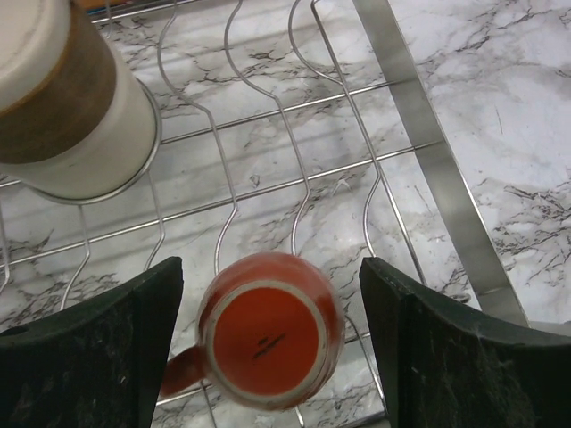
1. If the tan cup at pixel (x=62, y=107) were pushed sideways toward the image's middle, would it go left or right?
right
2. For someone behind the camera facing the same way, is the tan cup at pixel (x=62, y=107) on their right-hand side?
no
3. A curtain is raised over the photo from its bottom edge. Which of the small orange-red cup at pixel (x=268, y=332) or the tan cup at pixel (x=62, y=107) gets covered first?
the small orange-red cup
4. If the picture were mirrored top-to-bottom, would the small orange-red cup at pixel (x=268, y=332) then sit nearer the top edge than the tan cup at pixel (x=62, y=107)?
yes
